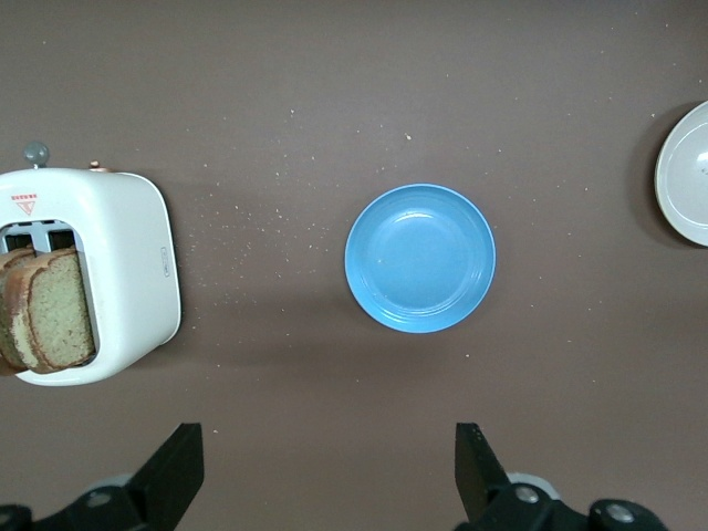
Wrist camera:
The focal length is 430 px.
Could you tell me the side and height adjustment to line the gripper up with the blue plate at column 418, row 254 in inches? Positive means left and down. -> [-3.6, -1.8]
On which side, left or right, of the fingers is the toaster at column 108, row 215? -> left
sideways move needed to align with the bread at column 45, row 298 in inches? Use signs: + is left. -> +10.5
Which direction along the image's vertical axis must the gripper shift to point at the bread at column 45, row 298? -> up
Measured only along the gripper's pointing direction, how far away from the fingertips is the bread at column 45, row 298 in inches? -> 8.4
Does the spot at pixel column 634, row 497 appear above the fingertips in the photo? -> no
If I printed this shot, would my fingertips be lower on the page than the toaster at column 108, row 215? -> yes
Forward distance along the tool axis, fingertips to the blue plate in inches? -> 16.5
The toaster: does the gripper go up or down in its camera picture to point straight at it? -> up
